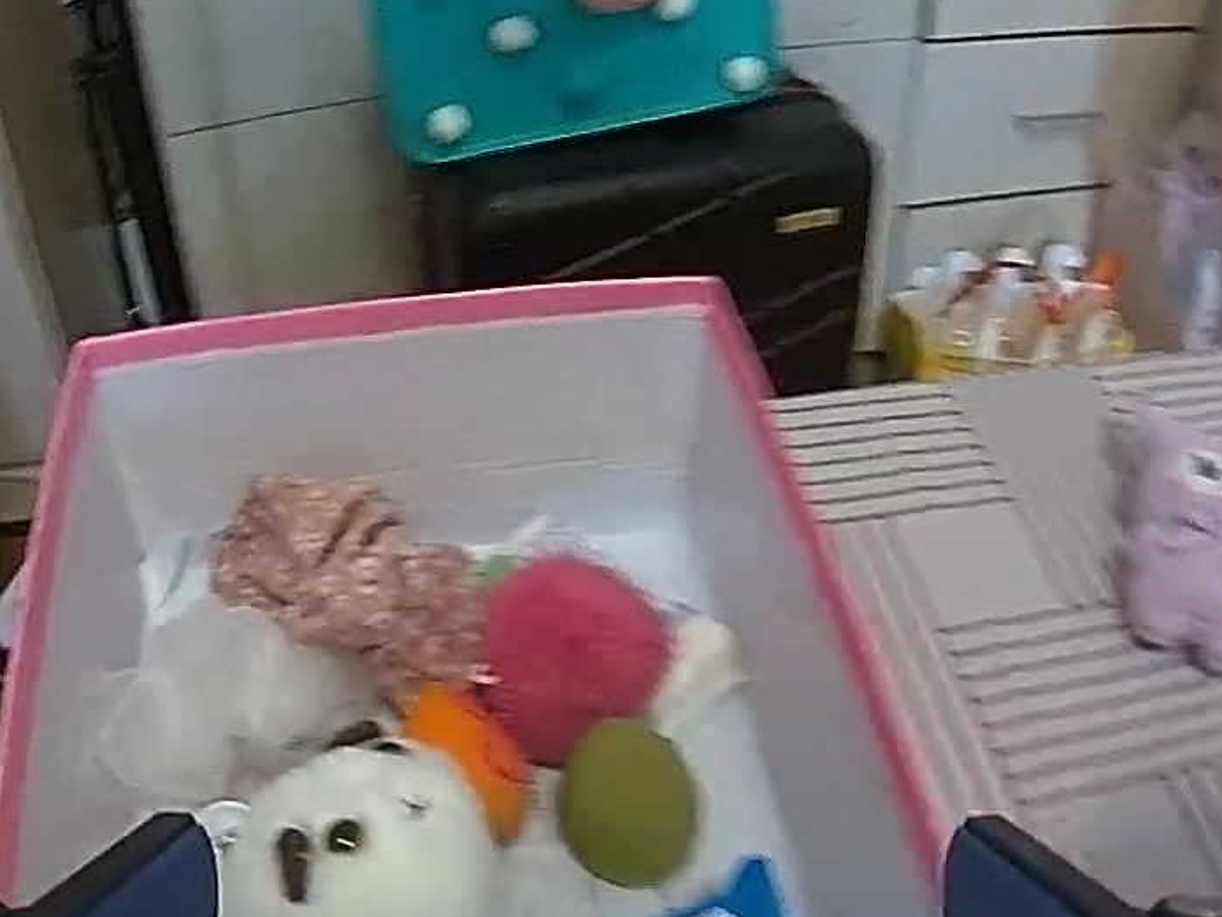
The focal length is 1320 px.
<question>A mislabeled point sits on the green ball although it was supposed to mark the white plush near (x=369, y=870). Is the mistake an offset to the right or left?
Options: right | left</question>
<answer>right</answer>
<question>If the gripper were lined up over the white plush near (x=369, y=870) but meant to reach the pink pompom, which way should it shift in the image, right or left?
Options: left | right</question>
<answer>right</answer>
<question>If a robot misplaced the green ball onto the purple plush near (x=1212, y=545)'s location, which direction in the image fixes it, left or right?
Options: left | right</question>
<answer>left</answer>
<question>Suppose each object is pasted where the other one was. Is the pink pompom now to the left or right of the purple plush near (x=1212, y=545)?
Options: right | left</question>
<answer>right</answer>
